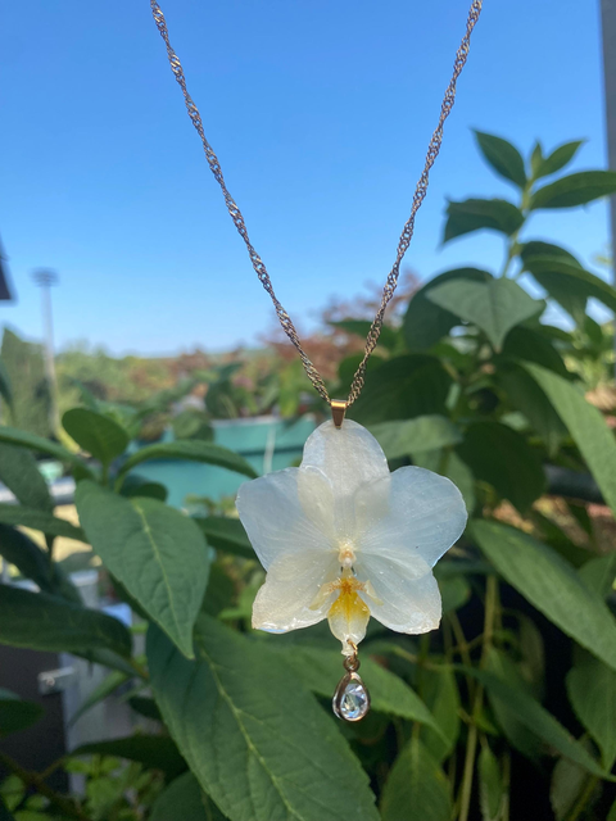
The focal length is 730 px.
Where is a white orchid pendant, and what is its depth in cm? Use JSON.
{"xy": [350, 540], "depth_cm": 16.4}
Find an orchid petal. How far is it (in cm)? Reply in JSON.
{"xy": [416, 518], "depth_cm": 16.1}
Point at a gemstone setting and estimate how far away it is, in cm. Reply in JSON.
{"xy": [350, 698], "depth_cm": 17.0}
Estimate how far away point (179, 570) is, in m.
0.197
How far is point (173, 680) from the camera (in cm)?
21.3
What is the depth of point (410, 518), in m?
0.162
